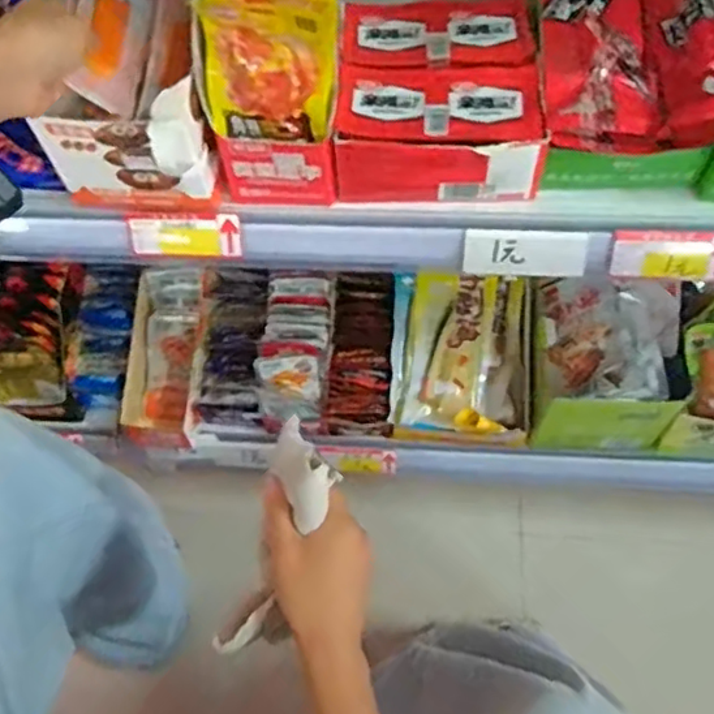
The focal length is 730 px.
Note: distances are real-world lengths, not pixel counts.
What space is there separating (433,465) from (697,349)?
311 mm

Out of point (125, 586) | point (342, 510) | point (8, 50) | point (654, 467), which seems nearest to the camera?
point (8, 50)

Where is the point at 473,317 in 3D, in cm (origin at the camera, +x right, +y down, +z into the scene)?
(12.8, -4.4, 79.6)

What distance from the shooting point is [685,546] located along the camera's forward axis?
1.224m

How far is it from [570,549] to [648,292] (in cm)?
78.2

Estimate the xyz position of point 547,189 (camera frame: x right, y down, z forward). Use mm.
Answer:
(144, -126, 543)

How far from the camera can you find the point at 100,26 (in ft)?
1.688

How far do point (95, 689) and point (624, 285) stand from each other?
83.4cm

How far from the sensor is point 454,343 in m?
0.794

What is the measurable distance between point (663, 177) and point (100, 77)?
1.332 feet

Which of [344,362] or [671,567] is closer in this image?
[344,362]

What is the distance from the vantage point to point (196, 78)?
0.495m

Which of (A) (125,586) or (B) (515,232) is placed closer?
(B) (515,232)

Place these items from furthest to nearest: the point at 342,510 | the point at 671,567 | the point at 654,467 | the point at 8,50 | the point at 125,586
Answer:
the point at 671,567 → the point at 654,467 → the point at 125,586 → the point at 342,510 → the point at 8,50

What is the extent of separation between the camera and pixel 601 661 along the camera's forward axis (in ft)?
4.105

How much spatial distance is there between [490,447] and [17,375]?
53.9 cm

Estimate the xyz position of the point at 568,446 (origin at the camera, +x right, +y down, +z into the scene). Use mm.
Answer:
(229, 96, 788)

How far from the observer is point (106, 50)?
50.9cm

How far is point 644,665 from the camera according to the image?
1.202 metres

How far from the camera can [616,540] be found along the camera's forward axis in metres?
1.323

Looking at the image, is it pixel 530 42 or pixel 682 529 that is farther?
pixel 682 529

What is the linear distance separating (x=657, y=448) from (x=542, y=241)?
35.7 centimetres

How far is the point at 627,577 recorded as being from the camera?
50.47 inches
